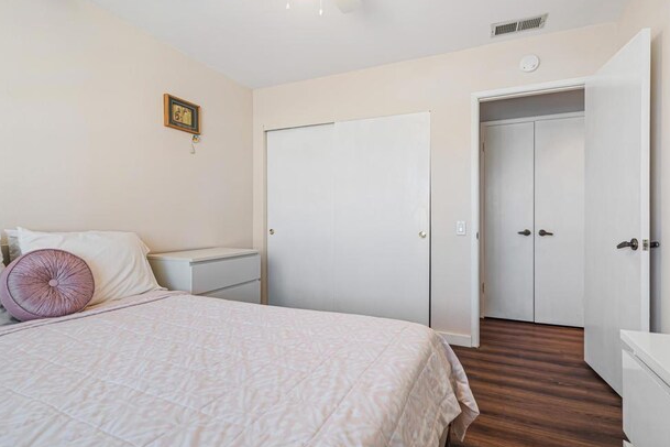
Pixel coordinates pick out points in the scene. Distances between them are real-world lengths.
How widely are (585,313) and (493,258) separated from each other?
1.45 m

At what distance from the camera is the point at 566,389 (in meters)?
2.12

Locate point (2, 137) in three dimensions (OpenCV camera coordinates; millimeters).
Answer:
(-1737, -451, 1746)

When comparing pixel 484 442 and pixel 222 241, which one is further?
pixel 222 241

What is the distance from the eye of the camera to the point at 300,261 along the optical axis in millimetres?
3500

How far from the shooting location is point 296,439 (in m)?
0.66

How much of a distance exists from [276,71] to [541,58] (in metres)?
2.21

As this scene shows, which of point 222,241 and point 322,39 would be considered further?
point 222,241

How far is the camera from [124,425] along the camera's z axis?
70cm

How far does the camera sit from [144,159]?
2.50 meters

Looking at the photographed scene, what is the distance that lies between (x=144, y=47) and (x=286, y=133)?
56.5 inches

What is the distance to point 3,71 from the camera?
1.75 m

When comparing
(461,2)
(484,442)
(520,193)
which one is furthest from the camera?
(520,193)

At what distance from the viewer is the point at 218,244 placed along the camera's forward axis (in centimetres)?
321

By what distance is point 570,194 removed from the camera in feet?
11.7

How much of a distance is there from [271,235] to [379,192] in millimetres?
1281

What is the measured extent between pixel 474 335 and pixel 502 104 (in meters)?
2.19

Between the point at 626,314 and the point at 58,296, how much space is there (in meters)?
2.91

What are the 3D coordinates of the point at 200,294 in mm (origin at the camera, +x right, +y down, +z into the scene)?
(-952, 503, 2380)

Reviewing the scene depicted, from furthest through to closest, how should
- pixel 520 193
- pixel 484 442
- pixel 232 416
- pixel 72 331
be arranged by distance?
pixel 520 193 → pixel 484 442 → pixel 72 331 → pixel 232 416

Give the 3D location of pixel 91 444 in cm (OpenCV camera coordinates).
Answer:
(-47, 42, 64)

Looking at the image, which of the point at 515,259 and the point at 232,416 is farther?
the point at 515,259

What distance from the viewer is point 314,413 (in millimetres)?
752
